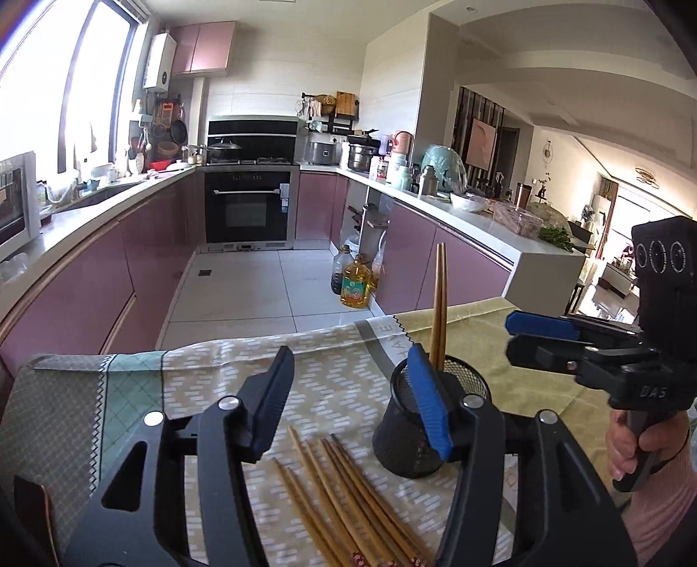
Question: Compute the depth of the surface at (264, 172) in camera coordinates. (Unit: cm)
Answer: 205 cm

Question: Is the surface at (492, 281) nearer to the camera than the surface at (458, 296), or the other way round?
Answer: the surface at (492, 281)

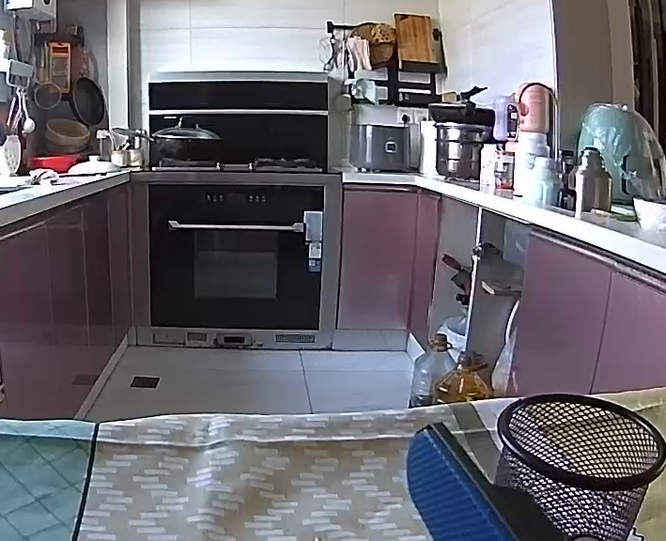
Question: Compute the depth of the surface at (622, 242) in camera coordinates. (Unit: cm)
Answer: 102 cm

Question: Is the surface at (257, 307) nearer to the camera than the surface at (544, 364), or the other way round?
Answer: the surface at (544, 364)

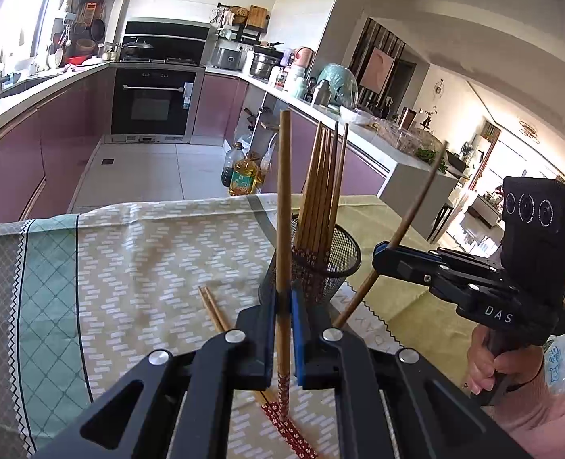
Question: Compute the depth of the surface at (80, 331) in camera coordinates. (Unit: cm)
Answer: 17 cm

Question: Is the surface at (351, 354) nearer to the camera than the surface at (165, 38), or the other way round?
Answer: the surface at (351, 354)

